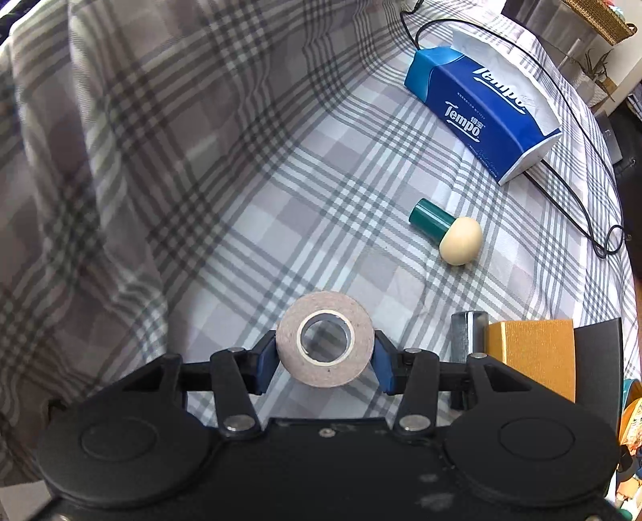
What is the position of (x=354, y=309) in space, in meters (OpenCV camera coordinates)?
(0.012, 0.022, 0.142)

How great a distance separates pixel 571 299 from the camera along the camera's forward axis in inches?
9.15

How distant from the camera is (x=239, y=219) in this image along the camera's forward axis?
0.714ft

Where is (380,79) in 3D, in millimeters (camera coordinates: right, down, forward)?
(61, -216, 302)

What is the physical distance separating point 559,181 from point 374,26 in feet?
1.00

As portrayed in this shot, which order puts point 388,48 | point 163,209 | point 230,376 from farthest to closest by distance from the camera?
point 388,48, point 163,209, point 230,376

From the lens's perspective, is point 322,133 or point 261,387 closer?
point 261,387

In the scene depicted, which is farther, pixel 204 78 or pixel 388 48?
pixel 388 48

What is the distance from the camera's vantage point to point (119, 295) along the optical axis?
0.482 feet

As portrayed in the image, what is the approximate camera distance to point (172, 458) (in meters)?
0.04

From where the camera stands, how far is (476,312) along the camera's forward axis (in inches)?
7.33

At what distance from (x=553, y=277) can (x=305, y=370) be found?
0.850ft

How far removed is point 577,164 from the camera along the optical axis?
0.31 metres

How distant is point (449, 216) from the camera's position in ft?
0.69

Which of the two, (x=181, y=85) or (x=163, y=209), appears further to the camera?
(x=163, y=209)

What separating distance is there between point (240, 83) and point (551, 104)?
0.878ft

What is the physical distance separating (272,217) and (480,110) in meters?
0.22

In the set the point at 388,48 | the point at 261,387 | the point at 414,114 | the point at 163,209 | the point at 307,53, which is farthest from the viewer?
the point at 388,48

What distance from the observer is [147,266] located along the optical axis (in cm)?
14.7

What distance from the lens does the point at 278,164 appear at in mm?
237

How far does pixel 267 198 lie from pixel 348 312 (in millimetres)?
126

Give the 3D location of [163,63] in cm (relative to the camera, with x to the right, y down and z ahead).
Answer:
(-9.4, -11.4, 12.3)

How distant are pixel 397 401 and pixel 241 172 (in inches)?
8.07
